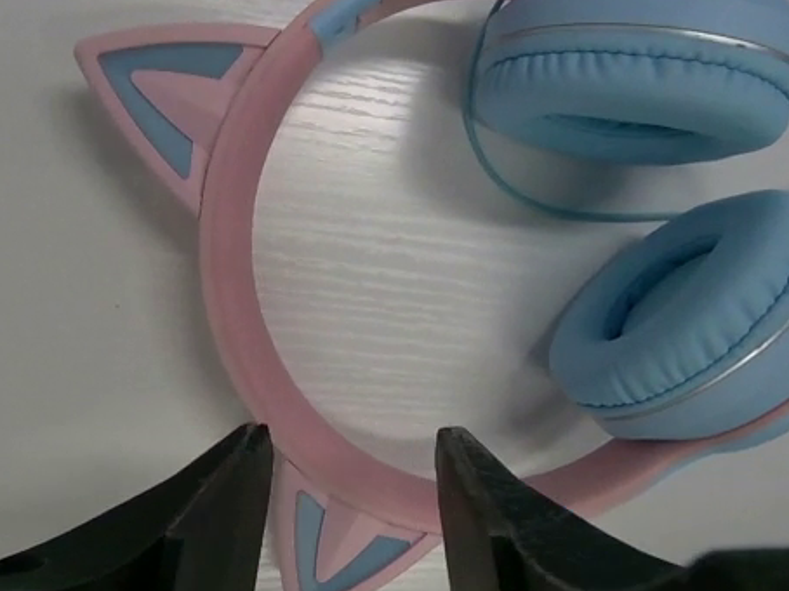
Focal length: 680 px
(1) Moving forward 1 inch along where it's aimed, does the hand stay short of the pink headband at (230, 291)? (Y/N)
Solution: Y
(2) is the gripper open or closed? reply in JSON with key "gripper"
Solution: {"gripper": "open"}
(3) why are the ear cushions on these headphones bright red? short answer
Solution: They aren't red, they're blue.
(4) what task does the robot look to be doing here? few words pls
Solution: Grasping the headphones by the headband
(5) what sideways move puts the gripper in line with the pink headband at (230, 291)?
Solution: For the pink headband at (230, 291): 1.3 inches left.
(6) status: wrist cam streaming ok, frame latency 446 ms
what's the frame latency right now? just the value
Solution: 446 ms
